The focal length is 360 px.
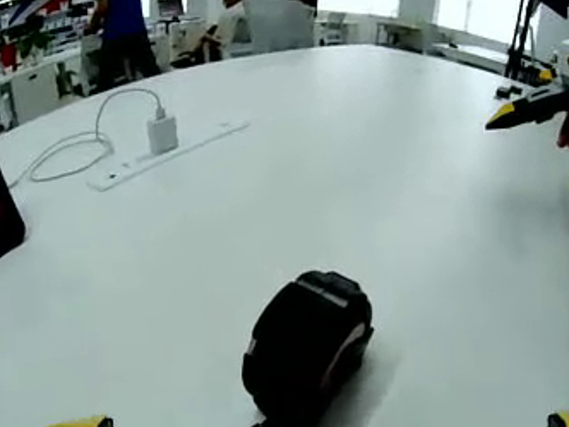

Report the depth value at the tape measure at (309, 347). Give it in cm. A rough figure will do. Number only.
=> 17
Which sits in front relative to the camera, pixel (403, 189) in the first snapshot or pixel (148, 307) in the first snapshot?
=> pixel (148, 307) in the first snapshot
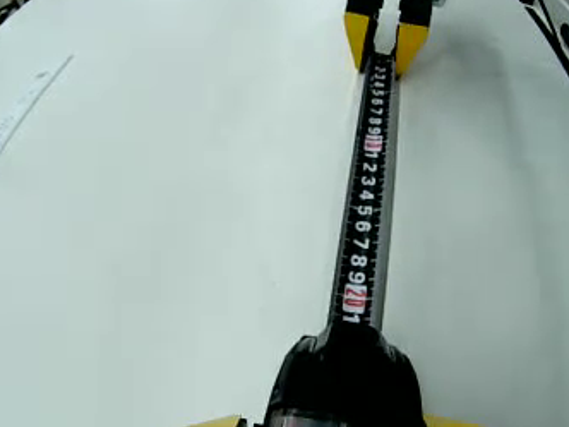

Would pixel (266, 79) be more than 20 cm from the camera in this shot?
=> yes
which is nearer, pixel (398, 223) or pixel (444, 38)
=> pixel (398, 223)
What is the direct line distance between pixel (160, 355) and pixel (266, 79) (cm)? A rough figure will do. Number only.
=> 22
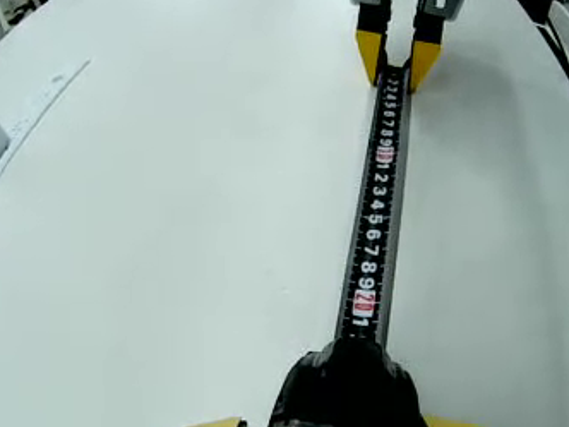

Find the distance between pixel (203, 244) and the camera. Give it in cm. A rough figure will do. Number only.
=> 22
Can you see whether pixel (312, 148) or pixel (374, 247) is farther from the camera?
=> pixel (312, 148)
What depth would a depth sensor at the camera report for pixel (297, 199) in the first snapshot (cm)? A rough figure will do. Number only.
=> 42
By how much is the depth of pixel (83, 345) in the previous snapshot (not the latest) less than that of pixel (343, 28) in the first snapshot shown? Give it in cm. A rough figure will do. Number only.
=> 434
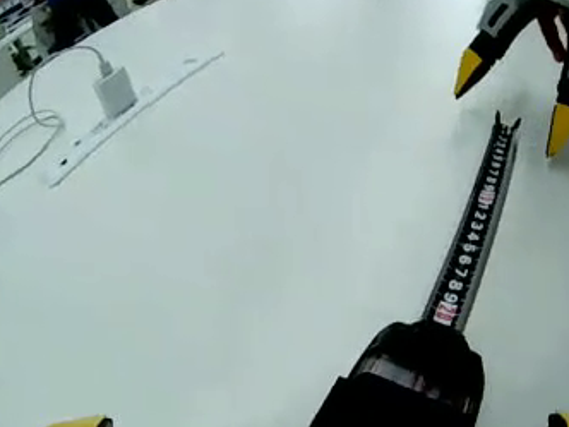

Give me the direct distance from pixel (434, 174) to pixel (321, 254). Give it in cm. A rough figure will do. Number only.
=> 12
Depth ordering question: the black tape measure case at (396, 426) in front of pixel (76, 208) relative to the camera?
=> yes
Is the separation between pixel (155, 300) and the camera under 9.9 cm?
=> no
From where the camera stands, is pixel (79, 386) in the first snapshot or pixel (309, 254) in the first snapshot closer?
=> pixel (79, 386) in the first snapshot
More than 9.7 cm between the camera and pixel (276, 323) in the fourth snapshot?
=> yes
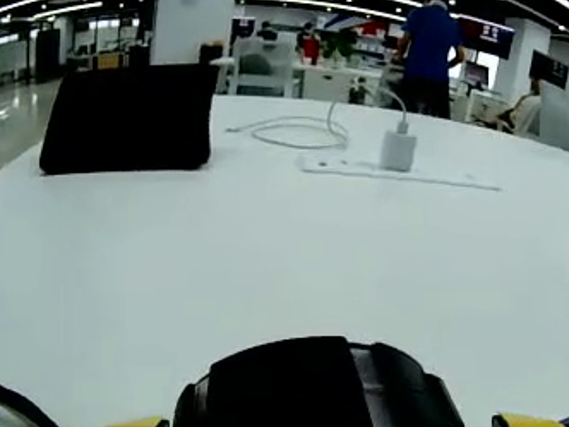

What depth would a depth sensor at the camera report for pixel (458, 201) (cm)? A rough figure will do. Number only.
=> 40
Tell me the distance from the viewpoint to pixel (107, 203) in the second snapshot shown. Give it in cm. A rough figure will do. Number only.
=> 24
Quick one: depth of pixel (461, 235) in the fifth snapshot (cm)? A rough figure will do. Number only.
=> 32
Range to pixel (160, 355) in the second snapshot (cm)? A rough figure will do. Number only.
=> 17
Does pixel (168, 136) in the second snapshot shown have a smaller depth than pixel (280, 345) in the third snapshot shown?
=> no
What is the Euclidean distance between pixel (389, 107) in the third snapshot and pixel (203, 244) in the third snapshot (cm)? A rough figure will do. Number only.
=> 16
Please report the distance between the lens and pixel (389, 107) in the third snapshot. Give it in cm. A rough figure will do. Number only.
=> 25
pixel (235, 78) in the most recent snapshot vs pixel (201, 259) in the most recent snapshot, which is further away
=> pixel (235, 78) in the most recent snapshot
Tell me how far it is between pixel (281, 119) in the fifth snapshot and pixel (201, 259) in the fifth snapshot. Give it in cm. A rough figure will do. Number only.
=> 52
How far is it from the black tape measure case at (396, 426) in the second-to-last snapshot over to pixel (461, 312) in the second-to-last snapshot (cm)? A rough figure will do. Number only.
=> 12
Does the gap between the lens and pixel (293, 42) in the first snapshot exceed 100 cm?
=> yes
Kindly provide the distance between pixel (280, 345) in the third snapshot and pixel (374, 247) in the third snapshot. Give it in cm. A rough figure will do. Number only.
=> 7
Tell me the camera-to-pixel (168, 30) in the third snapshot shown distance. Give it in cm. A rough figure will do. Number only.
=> 41
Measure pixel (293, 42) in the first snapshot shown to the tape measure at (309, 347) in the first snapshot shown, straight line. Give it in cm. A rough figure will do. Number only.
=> 182
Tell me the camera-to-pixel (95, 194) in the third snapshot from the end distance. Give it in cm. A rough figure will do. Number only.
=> 26
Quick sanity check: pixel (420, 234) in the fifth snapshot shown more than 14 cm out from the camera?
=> yes
